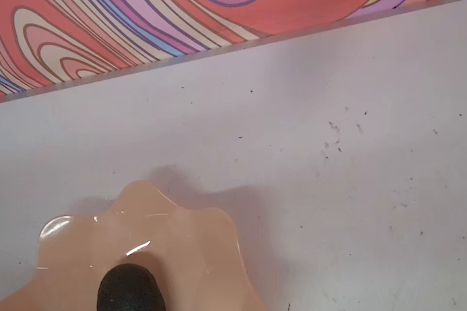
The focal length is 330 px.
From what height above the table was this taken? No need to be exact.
32 centimetres
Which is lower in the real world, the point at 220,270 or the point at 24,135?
the point at 24,135
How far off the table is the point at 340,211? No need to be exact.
0 centimetres
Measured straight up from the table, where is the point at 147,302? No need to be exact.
5 centimetres
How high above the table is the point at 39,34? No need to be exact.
6 centimetres
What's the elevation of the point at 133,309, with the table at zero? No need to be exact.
5 centimetres
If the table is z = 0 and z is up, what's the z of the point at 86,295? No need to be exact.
2 centimetres
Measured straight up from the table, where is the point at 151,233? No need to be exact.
3 centimetres
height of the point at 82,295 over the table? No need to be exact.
2 centimetres
